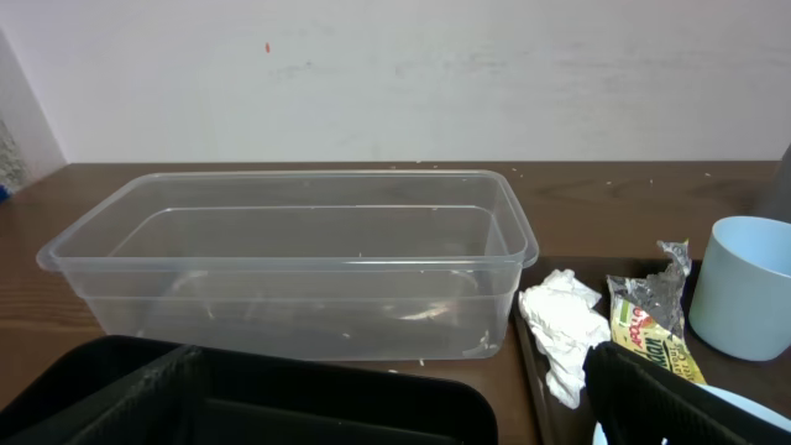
if the hand moves 6.6 centimetres straight ahead, does it still fall short of the brown serving tray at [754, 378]
Yep
if the hand moves 8 centimetres straight ahead, does it still fall short of the light blue cup
Yep
Based on this wrist cam shot, is the brown serving tray left of where the TCP is now?
Nope
distance left right from fingers to the light blue cup, in centimeters? Roughly is fine. Just the number. Use signs: + is left.
-23
